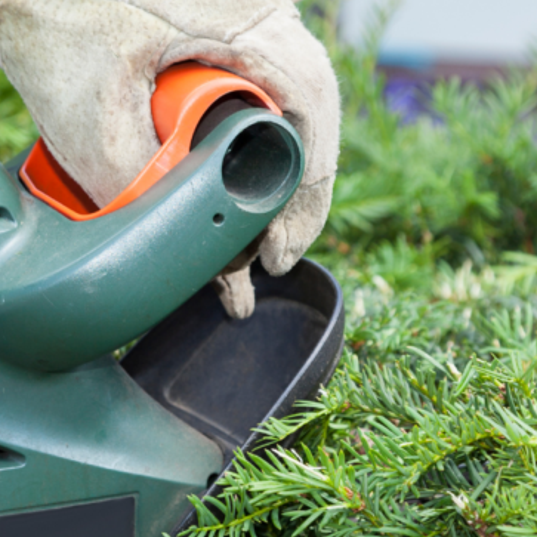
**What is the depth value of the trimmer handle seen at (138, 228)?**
73.4 cm

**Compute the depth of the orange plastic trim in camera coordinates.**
77.1 cm

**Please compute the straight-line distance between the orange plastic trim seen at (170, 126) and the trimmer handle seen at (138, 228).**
6.1 cm

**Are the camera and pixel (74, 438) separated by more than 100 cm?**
no

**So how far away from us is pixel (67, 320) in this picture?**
73.9 cm

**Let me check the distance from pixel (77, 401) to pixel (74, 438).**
1.7 cm

